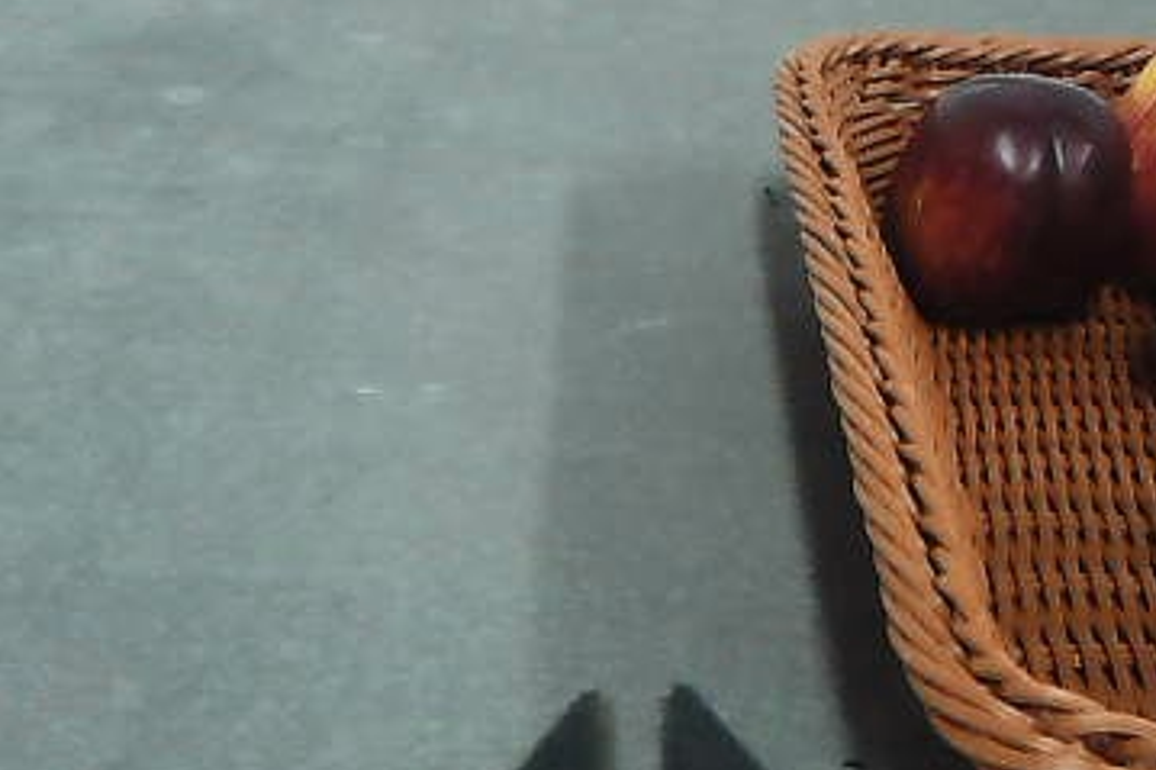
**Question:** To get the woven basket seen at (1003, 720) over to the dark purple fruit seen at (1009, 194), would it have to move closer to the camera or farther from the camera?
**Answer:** farther

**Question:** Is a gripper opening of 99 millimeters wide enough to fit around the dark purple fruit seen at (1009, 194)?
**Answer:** Yes

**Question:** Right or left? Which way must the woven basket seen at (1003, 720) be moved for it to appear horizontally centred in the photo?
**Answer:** left

